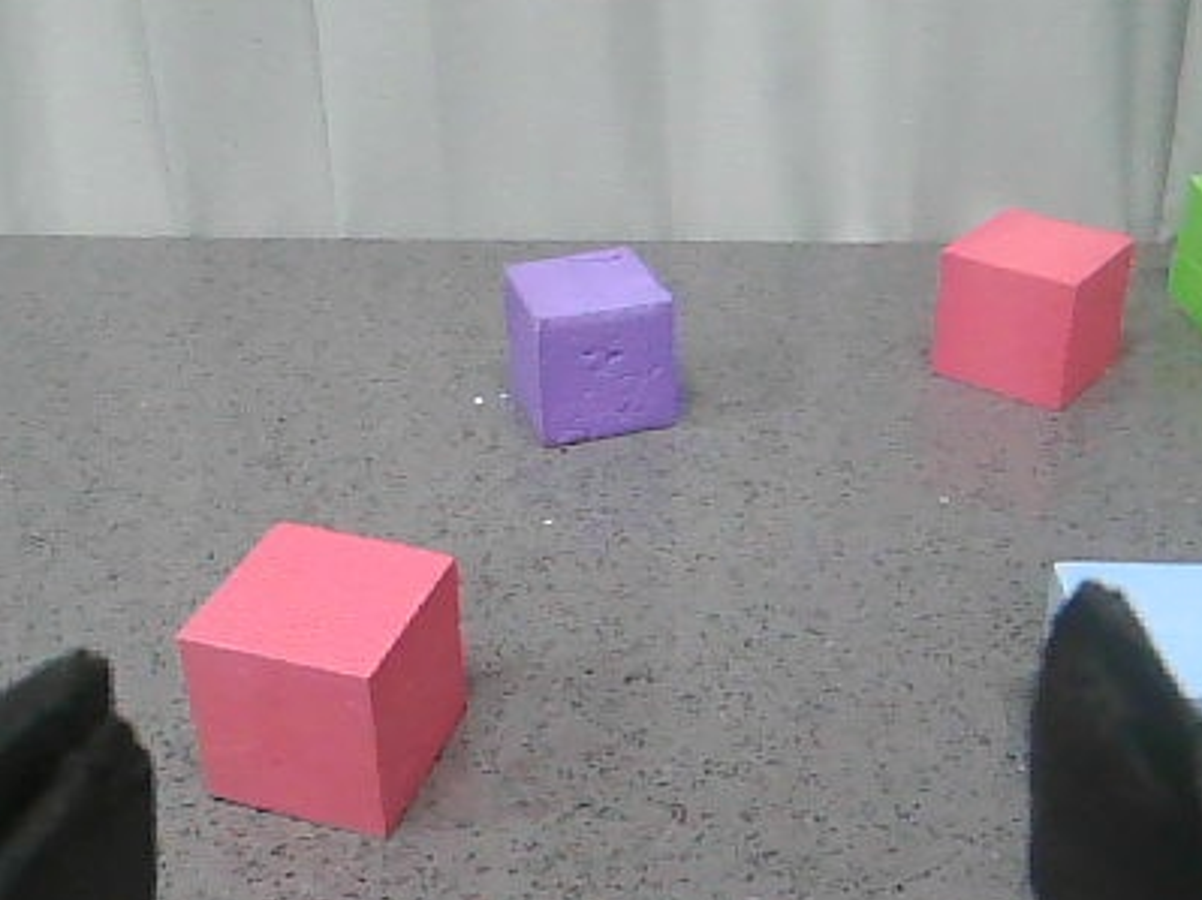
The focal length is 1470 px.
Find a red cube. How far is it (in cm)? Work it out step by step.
Location: (326, 645)
Endpoints: (288, 815), (352, 536)
Apparent size = √((352 − 288)² + (815 − 536)²) = 286 px
True size ≈ 8.3 cm
Depth = focal length × true size ÷ apparent size = 1470 × 8.3 ÷ 286 = 42.7 cm
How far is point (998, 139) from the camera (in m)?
0.765
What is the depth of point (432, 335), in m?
0.709
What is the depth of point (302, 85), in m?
0.771
